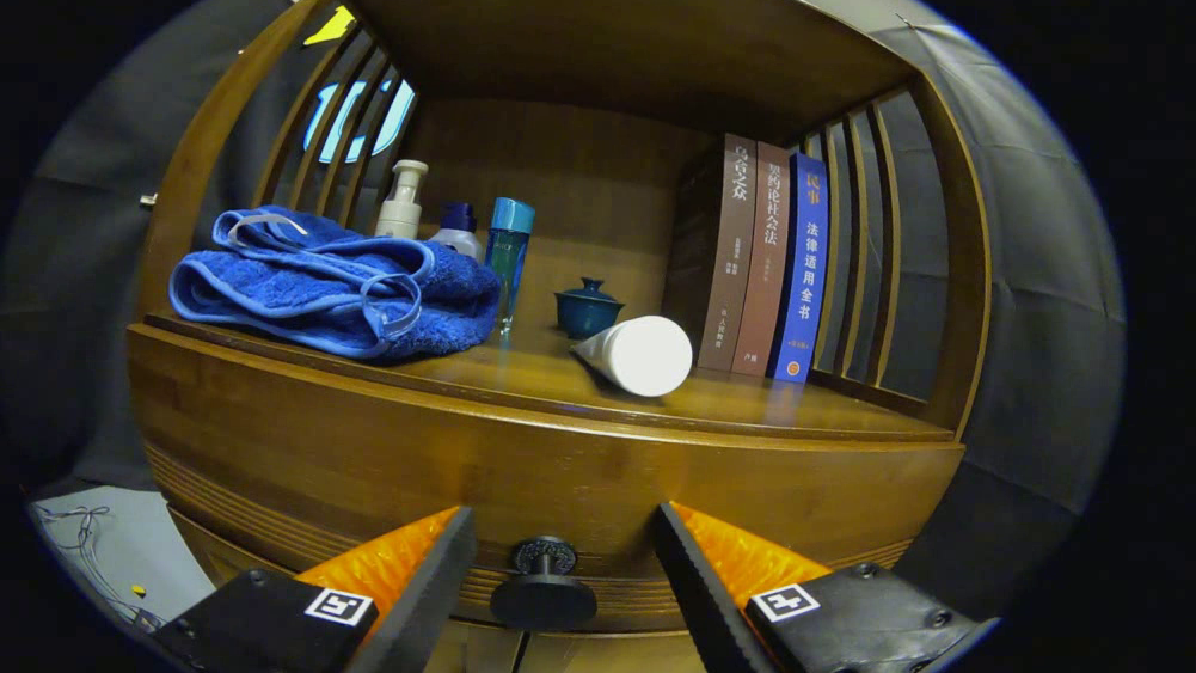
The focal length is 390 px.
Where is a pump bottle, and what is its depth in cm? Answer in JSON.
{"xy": [402, 201], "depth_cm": 33.7}
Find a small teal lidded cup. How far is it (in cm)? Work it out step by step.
Pixel: (588, 309)
Edges: (557, 325), (609, 295)
Span in pixels = sqrt((609 - 557)**2 + (325 - 295)**2) = 60 px
Real span ~ 6.1 cm
Depth = focal length * real span / span in pixels = 390 * 6.1 / 60 = 39.6 cm
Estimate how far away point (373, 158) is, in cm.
38.6
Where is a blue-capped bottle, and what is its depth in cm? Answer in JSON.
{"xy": [509, 251], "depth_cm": 34.5}
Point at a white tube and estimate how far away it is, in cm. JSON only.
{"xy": [638, 355], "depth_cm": 16.0}
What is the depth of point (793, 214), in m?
0.312
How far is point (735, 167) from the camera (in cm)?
30.7
